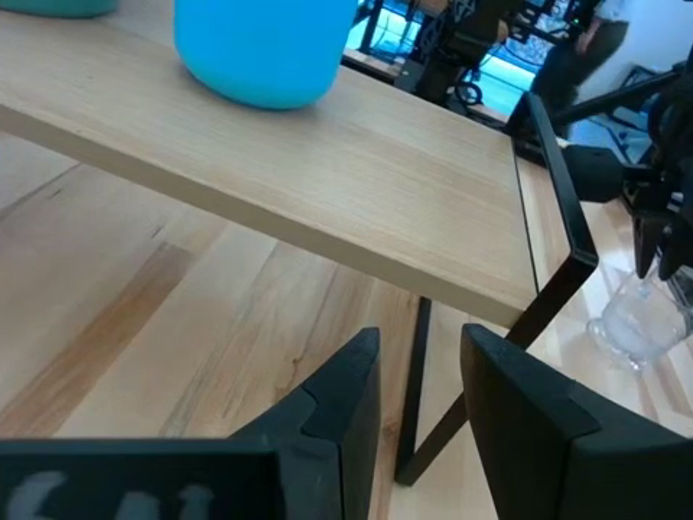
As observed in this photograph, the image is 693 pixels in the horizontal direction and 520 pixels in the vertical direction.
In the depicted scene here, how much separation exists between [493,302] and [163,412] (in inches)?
7.52

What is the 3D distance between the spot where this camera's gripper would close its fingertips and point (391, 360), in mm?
239

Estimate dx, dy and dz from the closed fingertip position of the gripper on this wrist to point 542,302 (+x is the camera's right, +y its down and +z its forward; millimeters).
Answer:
(59, -4, 69)

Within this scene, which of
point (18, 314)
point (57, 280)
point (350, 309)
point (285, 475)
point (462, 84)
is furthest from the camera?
point (462, 84)

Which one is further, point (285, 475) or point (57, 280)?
point (57, 280)

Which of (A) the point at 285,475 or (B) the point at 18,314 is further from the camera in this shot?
(B) the point at 18,314

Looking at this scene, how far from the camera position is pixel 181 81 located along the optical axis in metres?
0.240

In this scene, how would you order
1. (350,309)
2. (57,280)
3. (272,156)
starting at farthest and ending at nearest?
(350,309)
(57,280)
(272,156)

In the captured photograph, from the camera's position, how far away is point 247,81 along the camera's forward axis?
228 mm

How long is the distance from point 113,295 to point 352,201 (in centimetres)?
19.5

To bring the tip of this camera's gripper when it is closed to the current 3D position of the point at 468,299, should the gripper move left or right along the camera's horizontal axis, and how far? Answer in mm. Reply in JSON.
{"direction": "right", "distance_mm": 31}

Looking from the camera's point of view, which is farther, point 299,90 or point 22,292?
point 22,292

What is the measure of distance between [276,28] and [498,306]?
0.156 metres

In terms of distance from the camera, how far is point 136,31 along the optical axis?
0.884 ft

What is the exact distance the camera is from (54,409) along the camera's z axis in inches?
9.75

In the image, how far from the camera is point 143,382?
27.3 cm

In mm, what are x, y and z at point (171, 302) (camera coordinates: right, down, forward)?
(-117, 29, 321)

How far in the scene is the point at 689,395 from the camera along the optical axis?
0.412 m

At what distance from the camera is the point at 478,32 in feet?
2.085

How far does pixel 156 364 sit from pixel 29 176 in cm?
20.1

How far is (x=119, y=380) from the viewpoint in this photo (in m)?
0.270

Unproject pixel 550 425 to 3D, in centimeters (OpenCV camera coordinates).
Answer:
(2.8, 2.2, 6.1)

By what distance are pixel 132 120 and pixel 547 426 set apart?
197mm

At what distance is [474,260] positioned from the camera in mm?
196

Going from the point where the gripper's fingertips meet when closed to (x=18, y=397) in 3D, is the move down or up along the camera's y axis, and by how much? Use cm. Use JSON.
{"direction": "down", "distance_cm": 5.0}

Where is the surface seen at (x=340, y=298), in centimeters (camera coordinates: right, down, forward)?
(-0.5, 3.0, 37.4)

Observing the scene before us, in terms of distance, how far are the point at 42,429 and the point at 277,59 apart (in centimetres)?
21.5
